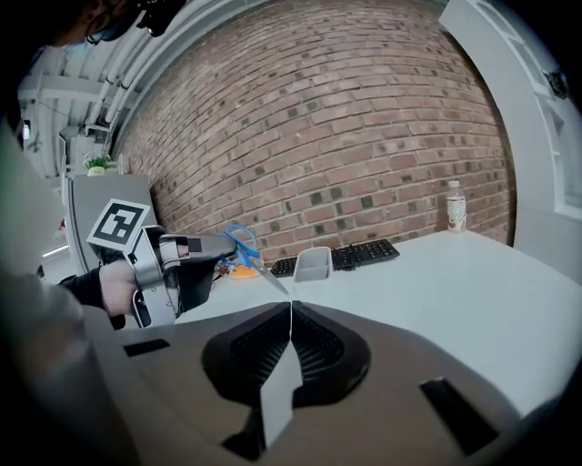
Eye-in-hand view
What's farther from the viewpoint: the spot at (284, 246) or the spot at (408, 283)? Answer in a sentence. Answer: Of the spot at (284, 246) and the spot at (408, 283), the more distant from the viewpoint is the spot at (284, 246).
What's the range from the camera to the spot at (216, 232)? Answer in a sentence. Answer: The distance from the camera to the spot at (216, 232) comes out to 64.0 centimeters.
Which one is more in the foreground, the spot at (253, 119) or the spot at (356, 120)? Answer in a sentence. Answer: Between the spot at (253, 119) and the spot at (356, 120), the lens is nearest to the spot at (356, 120).
